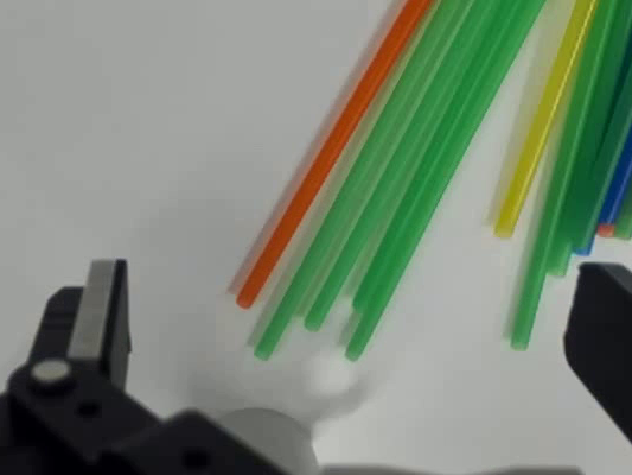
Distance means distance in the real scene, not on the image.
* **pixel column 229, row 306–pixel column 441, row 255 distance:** 0.101 metres.
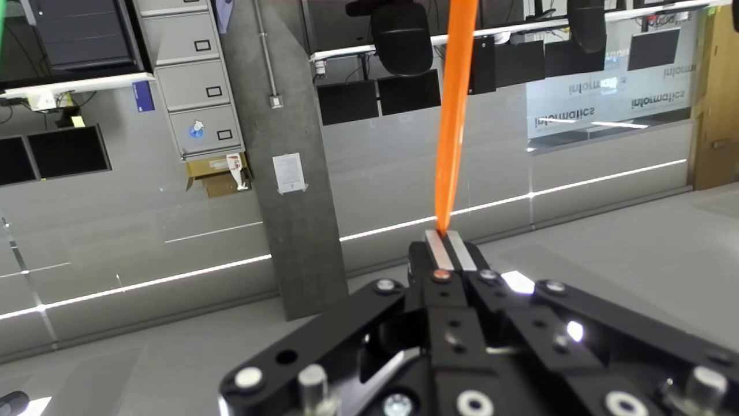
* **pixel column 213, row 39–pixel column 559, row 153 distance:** 3.411 metres.
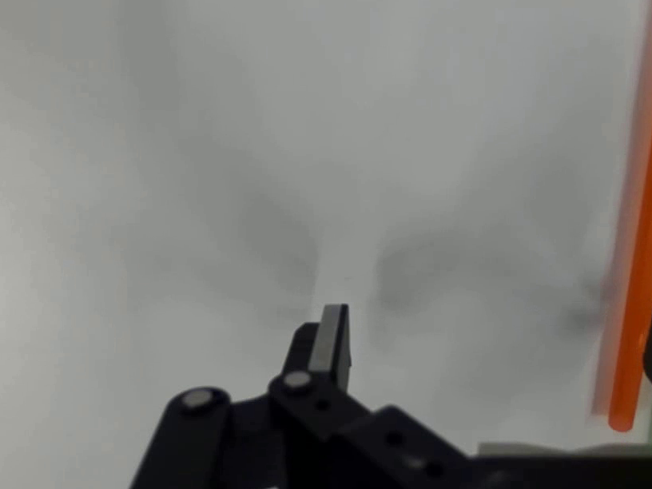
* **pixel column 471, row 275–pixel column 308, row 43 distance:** 0.079 metres.
